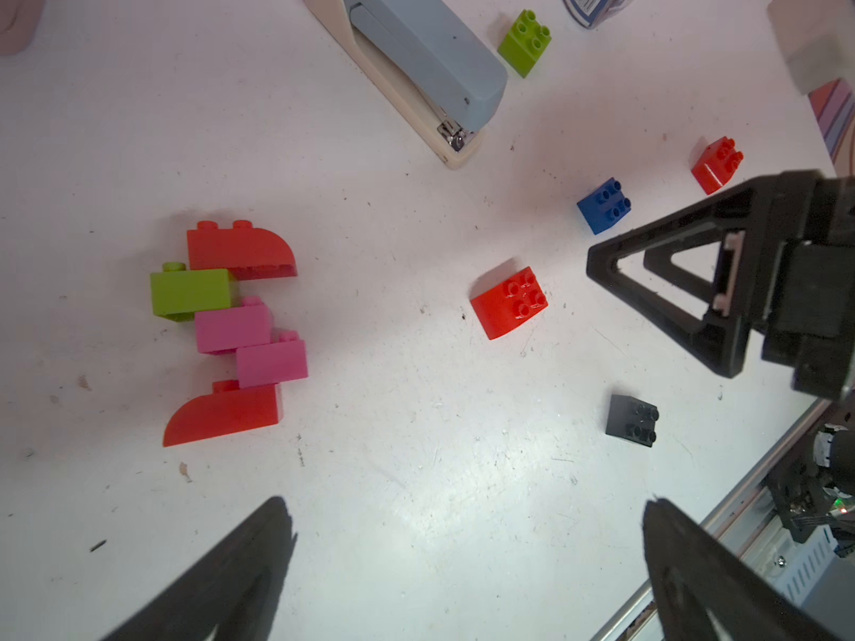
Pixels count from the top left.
What is the depth gap between the gripper fingertips and the stapler located at x=409, y=43, along the approach direction only in cm? Reply in plain English.
Measured along the approach axis, the fingertips are short of the stapler located at x=409, y=43 by 19.6 cm.
How much lateral travel brings the tool tip in line with the stapler located at x=409, y=43 in cm? Reply in plain English.
Taken left-right from the claw, the stapler located at x=409, y=43 is located 3.1 cm left.
